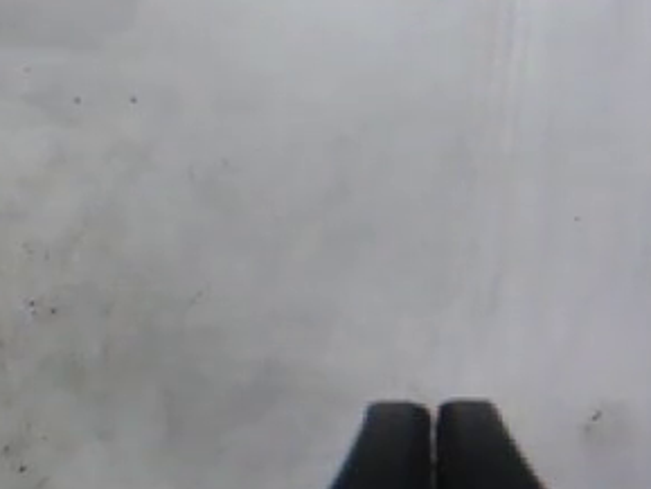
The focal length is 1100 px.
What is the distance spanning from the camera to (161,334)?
0.358m

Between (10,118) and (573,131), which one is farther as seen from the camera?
(10,118)

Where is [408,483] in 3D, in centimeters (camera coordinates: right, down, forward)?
(0.7, 2.1, 9.7)

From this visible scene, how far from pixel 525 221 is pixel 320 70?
84 mm

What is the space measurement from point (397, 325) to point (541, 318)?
0.045 meters

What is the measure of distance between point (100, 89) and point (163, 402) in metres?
0.106

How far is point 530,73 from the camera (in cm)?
34.8

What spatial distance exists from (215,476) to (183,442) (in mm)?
14

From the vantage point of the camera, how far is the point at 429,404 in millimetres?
339

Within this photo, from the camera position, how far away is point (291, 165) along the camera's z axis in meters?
0.359

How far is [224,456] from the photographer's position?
348mm

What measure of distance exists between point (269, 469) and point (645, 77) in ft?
0.555

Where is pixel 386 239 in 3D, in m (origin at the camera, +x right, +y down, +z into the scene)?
(0.019, -0.001, 0.349)

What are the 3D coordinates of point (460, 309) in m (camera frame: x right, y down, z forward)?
(0.042, 0.020, 0.341)

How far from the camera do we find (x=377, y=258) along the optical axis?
34.9 centimetres

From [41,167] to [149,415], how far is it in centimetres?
9.0

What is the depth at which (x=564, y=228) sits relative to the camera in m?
0.339

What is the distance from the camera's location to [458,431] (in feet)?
0.351

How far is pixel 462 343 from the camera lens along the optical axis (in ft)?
1.114

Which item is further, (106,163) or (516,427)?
(106,163)

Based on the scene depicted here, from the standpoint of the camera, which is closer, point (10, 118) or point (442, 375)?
point (442, 375)
